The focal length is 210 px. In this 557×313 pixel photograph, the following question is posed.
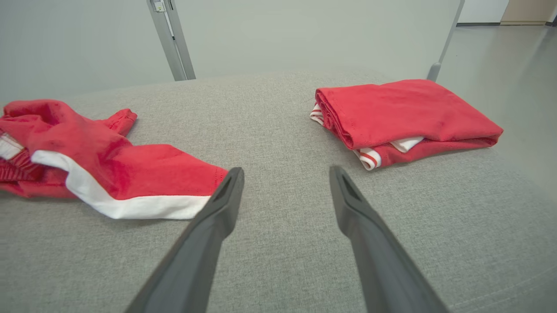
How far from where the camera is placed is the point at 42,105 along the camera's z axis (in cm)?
20.5

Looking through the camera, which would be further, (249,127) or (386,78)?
(386,78)

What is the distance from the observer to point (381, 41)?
786 mm

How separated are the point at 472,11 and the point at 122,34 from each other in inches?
149.91

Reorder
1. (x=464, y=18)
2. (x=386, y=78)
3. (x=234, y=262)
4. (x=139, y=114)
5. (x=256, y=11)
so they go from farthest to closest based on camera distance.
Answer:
(x=464, y=18) → (x=256, y=11) → (x=386, y=78) → (x=139, y=114) → (x=234, y=262)

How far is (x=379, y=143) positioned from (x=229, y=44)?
681 millimetres

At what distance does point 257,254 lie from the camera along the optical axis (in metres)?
0.174

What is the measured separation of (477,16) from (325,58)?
331.9 centimetres

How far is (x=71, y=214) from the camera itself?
19.6 centimetres

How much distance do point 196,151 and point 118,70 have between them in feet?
2.279

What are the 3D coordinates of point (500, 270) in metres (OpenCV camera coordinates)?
(0.180, 0.094, 0.164)

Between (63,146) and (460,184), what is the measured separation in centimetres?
37.3

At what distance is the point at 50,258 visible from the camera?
0.170 m

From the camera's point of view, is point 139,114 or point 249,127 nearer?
point 249,127

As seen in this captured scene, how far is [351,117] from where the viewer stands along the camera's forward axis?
23.3 centimetres

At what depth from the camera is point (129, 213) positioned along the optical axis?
179mm

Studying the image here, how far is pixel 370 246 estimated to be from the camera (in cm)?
7.0

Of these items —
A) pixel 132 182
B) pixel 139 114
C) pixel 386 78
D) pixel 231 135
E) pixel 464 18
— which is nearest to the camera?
pixel 132 182

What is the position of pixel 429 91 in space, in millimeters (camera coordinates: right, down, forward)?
(210, -88, 292)

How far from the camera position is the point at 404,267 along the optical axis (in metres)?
0.061

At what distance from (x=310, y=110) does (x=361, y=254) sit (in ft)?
0.876

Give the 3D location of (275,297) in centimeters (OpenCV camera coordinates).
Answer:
(-0.2, 10.5, 15.6)

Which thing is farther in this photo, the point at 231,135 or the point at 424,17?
the point at 424,17
